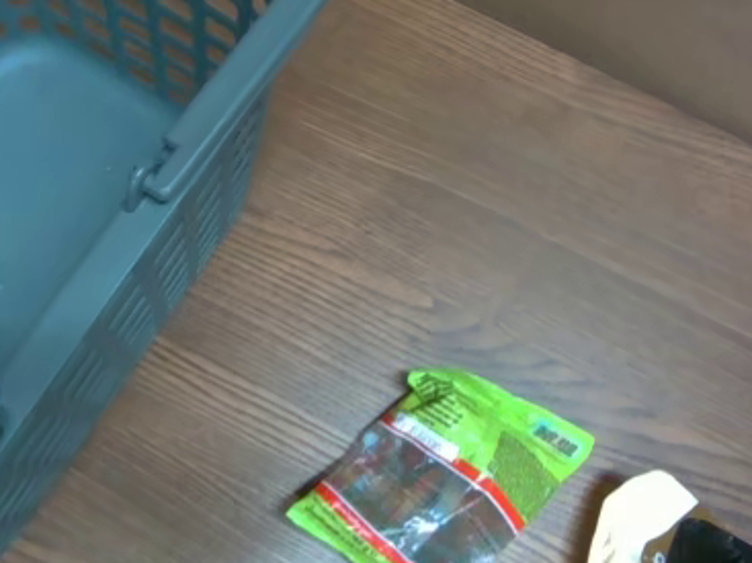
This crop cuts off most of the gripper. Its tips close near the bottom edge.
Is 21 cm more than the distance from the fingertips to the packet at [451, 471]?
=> No
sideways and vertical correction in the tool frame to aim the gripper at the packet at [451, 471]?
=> Right by 9.9 cm, down by 21.3 cm
